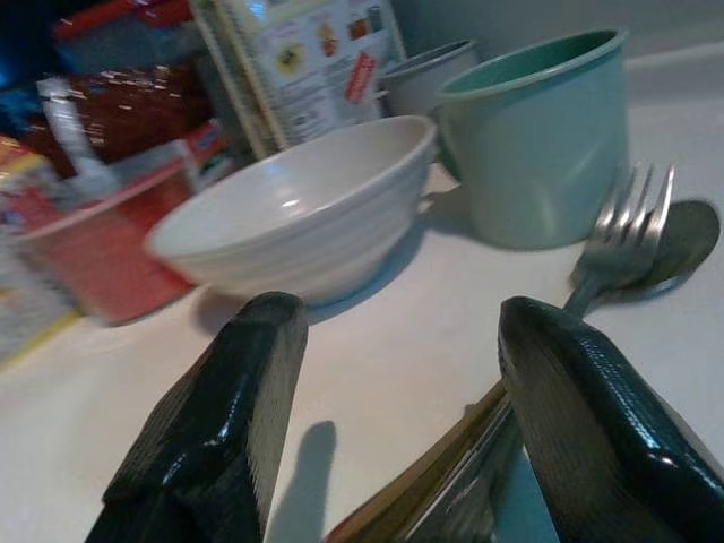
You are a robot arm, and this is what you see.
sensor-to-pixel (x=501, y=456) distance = 0.13 meters
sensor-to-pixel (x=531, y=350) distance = 0.09 meters
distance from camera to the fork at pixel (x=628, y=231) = 0.20 meters
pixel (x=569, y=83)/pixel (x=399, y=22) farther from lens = pixel (x=399, y=22)
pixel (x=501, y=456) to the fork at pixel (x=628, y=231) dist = 0.12 meters
